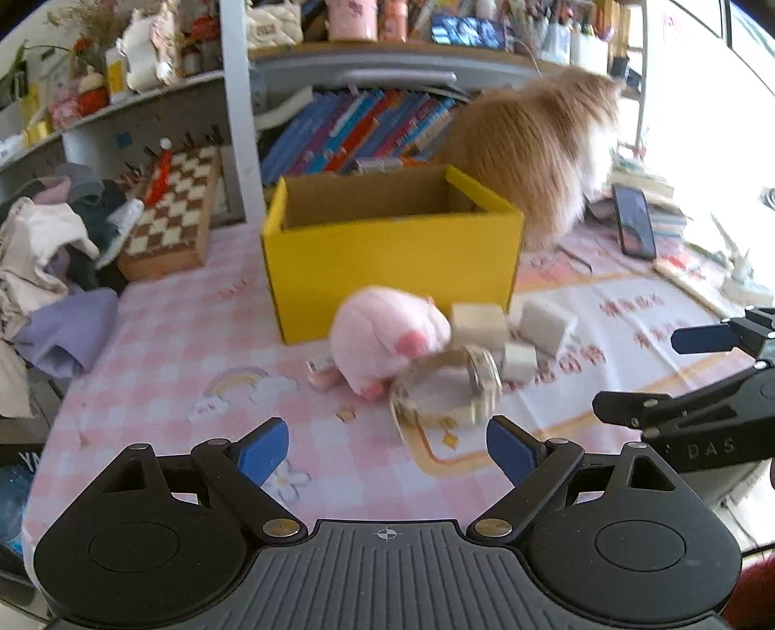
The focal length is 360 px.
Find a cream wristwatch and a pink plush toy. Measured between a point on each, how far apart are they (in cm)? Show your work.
Cream wristwatch: pixel (448, 388), depth ≈ 30.2 cm
Pink plush toy: pixel (388, 330), depth ≈ 24.9 cm
Offset across the image ≈ 7.1 cm
Depth offset = 30.2 − 24.9 = 5.3 cm
Straight-line distance = √(offset across the image² + depth offset²) = √(7.1² + 5.3²) = 8.9 cm
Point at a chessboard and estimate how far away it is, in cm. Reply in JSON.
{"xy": [170, 213], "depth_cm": 48.1}
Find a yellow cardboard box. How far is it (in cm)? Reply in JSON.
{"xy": [393, 262], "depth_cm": 30.7}
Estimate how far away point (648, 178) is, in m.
0.551
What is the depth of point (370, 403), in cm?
29.0
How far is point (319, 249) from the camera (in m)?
0.289
